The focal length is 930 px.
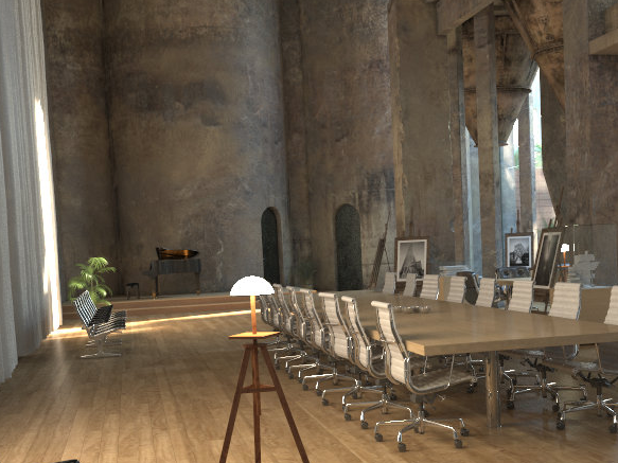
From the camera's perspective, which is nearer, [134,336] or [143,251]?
[134,336]

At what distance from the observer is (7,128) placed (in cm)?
1335

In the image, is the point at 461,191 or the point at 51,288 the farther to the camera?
the point at 461,191

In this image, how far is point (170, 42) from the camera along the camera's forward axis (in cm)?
2534

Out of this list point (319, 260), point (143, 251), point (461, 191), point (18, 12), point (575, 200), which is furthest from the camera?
point (319, 260)

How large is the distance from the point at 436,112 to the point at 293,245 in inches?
354

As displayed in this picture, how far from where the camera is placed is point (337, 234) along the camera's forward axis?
2707 cm

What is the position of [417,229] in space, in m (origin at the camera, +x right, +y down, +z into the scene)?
(2.28, -0.04, 19.65)

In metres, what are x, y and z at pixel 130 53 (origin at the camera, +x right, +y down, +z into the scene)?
(-4.78, -4.75, 25.74)

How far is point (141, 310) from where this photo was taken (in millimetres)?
22419

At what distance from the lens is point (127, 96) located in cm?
2585

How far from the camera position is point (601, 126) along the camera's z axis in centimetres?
1293

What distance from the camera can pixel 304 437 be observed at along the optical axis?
694cm

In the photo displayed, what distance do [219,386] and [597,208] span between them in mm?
6124

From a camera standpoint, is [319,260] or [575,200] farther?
[319,260]

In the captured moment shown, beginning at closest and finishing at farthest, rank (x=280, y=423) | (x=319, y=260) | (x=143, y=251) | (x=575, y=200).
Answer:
1. (x=280, y=423)
2. (x=575, y=200)
3. (x=143, y=251)
4. (x=319, y=260)

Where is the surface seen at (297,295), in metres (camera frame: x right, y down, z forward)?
(-0.16, 0.91, 13.26)

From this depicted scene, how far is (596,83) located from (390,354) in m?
7.60

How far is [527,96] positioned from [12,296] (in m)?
15.3

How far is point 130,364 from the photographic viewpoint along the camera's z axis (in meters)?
12.2

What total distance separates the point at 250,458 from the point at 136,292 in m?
20.1

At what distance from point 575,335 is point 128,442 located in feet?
11.3

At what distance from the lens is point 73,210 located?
25.0 m
